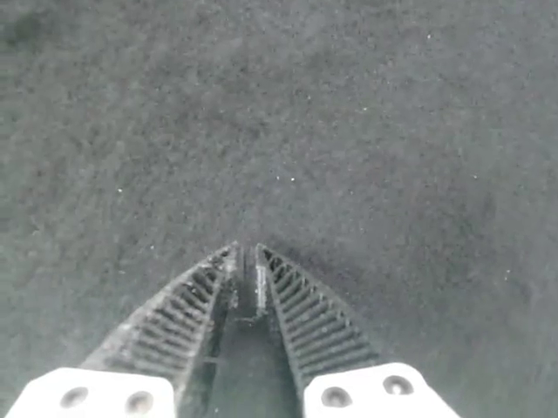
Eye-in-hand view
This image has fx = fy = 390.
Q1. For this image, determine the depth of the spot at pixel (248, 43). [cm]
A1. 14.4cm

Q2. Is the spot at pixel (419, 337) out past 9.4cm from the camera?
A2. Yes

Q3. What's the as-the-crow-flies distance from the spot at pixel (450, 195) to the spot at pixel (461, 250)? [cm]
A3. 2.2cm

Q4. Is the spot at pixel (461, 250) in excess of 40cm from the lens?
A4. No

Q5. quick q: the spot at pixel (466, 251) under 30cm from the cam?
A5. Yes

Q6. Measure the straight-line distance from the spot at pixel (175, 123) to the spot at pixel (248, 43). [cm]
A6. 4.0cm

